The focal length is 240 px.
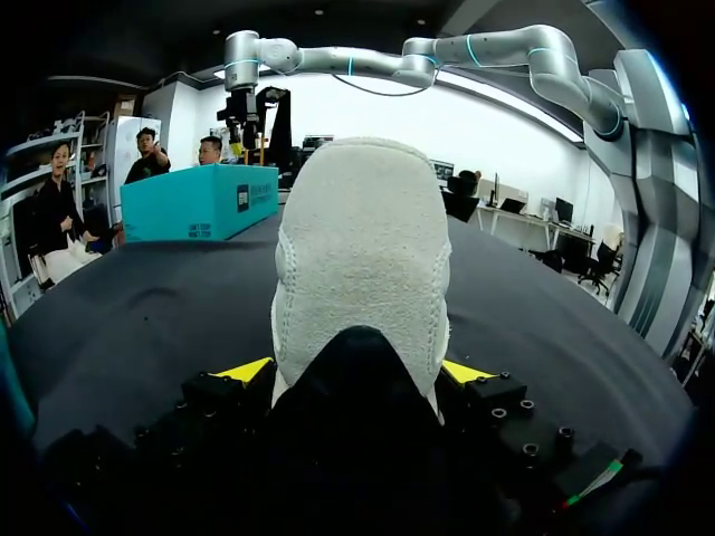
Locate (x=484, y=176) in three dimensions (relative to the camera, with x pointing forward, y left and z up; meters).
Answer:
(2.921, -1.909, 1.435)

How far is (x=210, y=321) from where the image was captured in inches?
6.60

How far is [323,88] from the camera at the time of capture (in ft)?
8.065

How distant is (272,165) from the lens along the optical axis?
214.9 centimetres

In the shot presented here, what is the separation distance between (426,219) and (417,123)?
3.376 meters

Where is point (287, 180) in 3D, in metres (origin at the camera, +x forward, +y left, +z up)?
(2.509, 0.788, 1.082)

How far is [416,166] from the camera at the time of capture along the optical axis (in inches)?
3.01

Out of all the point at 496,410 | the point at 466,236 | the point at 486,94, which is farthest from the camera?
the point at 486,94

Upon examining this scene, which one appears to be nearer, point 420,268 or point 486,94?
point 420,268

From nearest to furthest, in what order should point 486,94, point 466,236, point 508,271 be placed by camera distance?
point 508,271 → point 466,236 → point 486,94

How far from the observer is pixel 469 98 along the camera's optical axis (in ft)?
7.989

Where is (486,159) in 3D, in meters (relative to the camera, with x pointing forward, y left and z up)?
(2.811, -1.939, 1.698)

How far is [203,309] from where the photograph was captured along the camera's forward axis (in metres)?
0.181

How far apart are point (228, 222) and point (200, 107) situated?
3.898 meters

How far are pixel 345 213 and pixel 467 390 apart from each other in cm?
7.6

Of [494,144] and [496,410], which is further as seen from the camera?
[494,144]

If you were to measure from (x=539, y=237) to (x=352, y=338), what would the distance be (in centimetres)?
473.3

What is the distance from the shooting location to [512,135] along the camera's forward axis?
2609 millimetres

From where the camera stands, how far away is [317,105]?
2556 mm

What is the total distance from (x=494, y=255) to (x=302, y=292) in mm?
447

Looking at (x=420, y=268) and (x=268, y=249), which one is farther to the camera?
(x=268, y=249)

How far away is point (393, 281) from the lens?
0.245 feet

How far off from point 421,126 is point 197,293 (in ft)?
11.036
